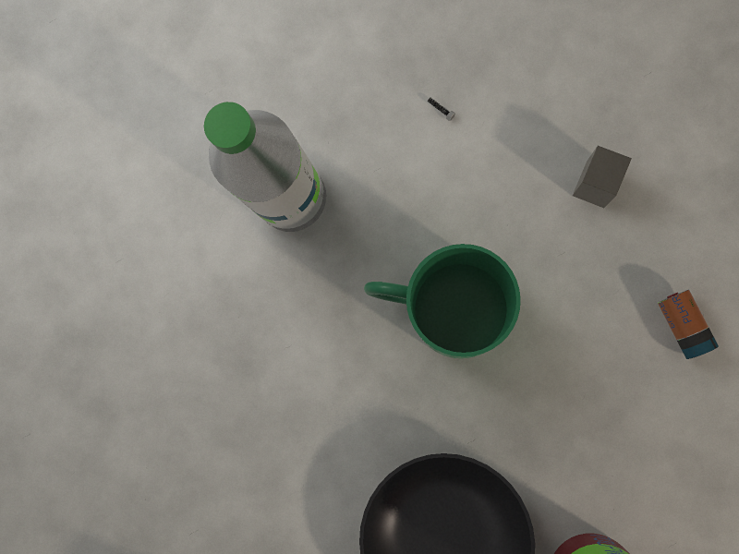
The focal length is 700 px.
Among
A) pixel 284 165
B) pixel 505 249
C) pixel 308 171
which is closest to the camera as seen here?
pixel 284 165

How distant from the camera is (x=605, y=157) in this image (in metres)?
0.557

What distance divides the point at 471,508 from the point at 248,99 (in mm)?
407

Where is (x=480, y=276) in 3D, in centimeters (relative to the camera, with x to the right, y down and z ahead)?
(9.4, 0.0, 59.6)

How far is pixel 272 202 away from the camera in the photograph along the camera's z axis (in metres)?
0.519

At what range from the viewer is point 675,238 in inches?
23.10

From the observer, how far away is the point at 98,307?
2.075 ft

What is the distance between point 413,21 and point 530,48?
108 millimetres

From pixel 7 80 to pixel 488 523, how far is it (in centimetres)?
59.6

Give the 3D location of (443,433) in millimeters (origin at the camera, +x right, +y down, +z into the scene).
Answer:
(62, 130, 586)

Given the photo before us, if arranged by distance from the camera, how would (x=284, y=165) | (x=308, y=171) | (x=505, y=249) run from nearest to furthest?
(x=284, y=165), (x=308, y=171), (x=505, y=249)

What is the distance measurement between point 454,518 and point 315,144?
0.342 m

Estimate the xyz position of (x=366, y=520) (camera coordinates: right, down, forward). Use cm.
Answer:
(-0.3, 19.2, 55.4)

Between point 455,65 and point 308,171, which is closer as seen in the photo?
point 308,171

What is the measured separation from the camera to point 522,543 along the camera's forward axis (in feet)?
1.800

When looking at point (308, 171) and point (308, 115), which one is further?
point (308, 115)

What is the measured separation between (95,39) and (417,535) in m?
0.537

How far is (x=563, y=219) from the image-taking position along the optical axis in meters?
0.599

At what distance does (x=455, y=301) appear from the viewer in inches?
23.43

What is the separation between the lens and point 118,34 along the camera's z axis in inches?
26.20

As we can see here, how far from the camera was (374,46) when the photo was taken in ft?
2.089

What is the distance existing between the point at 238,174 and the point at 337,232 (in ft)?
0.519
